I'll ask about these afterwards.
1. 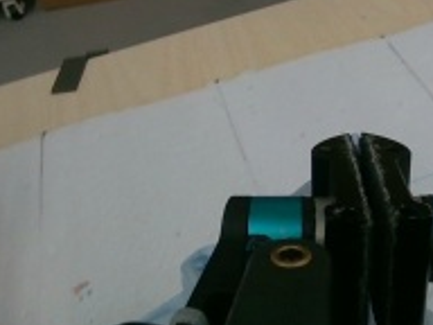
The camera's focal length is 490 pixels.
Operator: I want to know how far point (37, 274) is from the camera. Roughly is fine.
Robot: 28 cm
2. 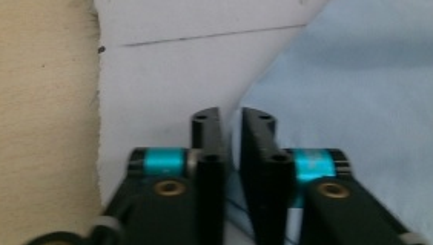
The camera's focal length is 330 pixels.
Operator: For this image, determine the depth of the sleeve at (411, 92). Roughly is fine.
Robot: 13 cm
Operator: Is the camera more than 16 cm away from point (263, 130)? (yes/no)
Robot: no
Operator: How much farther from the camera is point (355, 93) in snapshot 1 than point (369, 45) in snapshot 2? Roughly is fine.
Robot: 18 cm
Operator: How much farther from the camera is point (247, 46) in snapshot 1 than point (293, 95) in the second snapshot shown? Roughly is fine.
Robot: 29 cm
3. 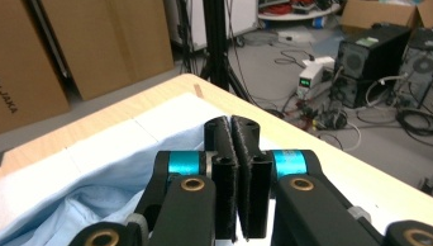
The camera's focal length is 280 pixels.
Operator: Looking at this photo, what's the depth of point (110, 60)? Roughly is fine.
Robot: 185 cm
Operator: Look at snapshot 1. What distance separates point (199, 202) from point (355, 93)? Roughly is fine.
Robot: 12 cm
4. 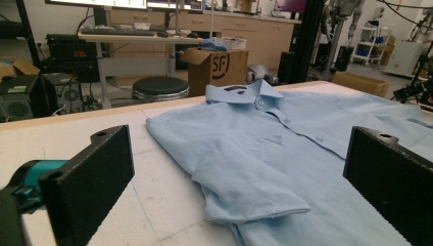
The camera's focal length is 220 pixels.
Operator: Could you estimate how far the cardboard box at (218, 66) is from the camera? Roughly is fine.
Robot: 188 cm
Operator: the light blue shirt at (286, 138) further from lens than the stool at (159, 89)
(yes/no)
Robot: no
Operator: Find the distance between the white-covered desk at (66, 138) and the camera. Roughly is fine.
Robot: 30 cm
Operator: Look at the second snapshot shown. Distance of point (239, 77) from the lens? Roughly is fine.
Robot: 13 cm
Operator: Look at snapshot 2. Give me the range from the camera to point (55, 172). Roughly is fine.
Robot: 12 cm
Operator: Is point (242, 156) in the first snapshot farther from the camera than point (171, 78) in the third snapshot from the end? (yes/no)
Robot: yes
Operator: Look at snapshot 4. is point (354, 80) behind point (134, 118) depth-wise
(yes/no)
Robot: yes
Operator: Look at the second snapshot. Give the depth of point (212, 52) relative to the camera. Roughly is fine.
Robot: 14 cm
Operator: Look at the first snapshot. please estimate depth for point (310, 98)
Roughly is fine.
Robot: 32 cm
